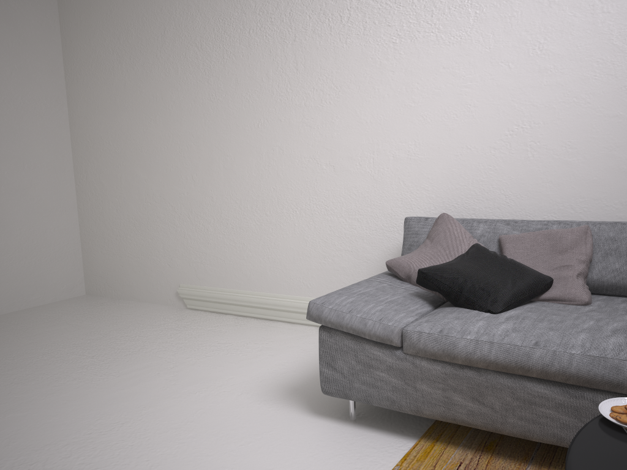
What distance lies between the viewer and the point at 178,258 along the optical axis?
4211 millimetres

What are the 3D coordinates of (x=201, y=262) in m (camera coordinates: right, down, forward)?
(-1.01, 0.21, 4.09)

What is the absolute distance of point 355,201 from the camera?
3.33 metres

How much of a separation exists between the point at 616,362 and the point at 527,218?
129cm

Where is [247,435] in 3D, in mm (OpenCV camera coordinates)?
(-345, 790, 2142)

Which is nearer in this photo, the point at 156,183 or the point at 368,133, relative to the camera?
the point at 368,133

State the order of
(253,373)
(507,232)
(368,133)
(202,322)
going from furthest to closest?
(202,322), (368,133), (253,373), (507,232)

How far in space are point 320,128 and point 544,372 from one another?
2148 millimetres

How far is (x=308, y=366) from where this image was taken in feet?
9.39

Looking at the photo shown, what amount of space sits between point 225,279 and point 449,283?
2.21m

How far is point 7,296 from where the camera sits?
14.1 ft

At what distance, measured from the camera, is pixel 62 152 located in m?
4.67

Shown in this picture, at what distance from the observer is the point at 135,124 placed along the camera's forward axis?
4277 millimetres

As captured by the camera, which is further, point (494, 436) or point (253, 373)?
point (253, 373)

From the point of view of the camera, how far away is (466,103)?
114 inches

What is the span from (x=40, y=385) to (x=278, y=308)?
4.88 feet

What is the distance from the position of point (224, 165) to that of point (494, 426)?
2667 mm

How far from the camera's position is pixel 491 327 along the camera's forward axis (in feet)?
6.22

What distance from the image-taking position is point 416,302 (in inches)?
88.5

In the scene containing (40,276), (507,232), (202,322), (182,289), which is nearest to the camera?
(507,232)

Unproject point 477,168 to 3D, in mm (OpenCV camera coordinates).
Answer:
(764, -360, 2917)

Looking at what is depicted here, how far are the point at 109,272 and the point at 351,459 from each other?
3.43m

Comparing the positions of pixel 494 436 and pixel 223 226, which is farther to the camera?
pixel 223 226
